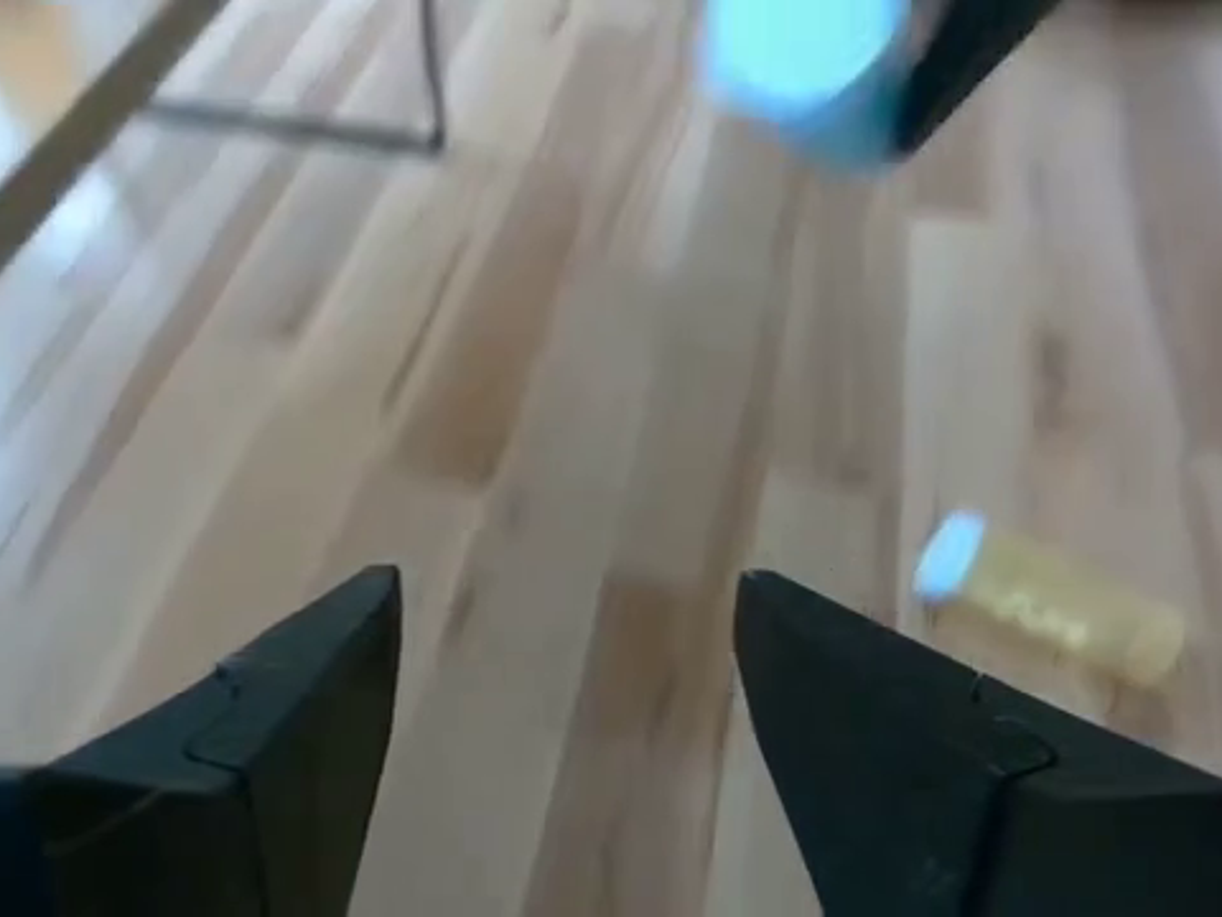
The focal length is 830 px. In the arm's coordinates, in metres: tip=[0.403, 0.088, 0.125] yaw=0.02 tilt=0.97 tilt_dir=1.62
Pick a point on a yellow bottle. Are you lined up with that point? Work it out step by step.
Yellow bottle: at (989, 571)
Spot straight below the gripper: (578, 832)
Gap right in the image ≈ 0.130 m
Gap up in the image ≈ 0.072 m
Image right, in the arm's axes = (cos(yaw), sin(yaw)) = (cos(0.02), sin(0.02)) = (1.000, 0.020)
Image up, in the arm's axes = (-sin(yaw), cos(yaw)) = (-0.020, 1.000)
Move = gap right × image right + gap up × image up = 0.130 × (1.000, 0.020) + 0.072 × (-0.020, 1.000) = (0.129, 0.075) m
Target = tip + move = (0.403, 0.088) + (0.129, 0.075) = (0.532, 0.163) m
Length of the move = √(0.129² + 0.075²) = 0.149 m
Lined up (within 0.02 m)? 0.149 ≥ 0.02, so no
